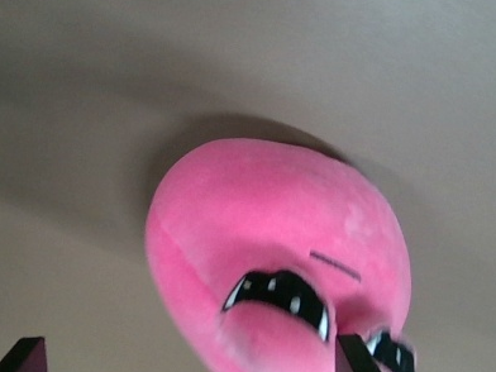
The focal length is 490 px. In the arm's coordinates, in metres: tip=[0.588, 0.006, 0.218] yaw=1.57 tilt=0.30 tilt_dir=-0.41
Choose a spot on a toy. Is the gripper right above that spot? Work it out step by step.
Toy: at (277, 254)
Going straight down, the gripper lands at: (227, 193)
Gap right in the image ~ 0.028 m
Gap up in the image ~ -0.018 m
Image right, in the arm's axes = (cos(yaw), sin(yaw)) = (cos(1.57), sin(1.57)) = (0.001, 1.000)
Image up, in the arm's axes = (-sin(yaw), cos(yaw)) = (-1.000, 0.001)
Move = gap right * image right + gap up * image up = 0.028 * (0.001, 1.000) + (-0.018) * (-1.000, 0.001) = (0.018, 0.028) m
New position = tip + move = (0.588, 0.006) + (0.018, 0.028) = (0.606, 0.034) m
Distance to move = sqrt(0.018**2 + 0.028**2) = 0.033 m
Lined up (within 0.02 m)? 0.033 >= 0.02, so no
